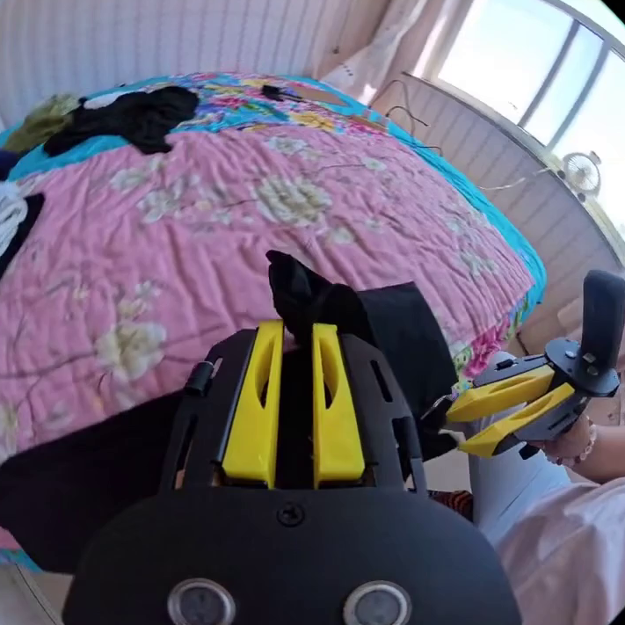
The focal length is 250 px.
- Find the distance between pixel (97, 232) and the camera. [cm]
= 36.1
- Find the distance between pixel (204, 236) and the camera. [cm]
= 43.4
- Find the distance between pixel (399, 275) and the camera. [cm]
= 49.7
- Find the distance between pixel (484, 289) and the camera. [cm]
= 57.4
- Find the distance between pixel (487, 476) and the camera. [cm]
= 35.7
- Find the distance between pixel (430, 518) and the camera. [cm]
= 4.3
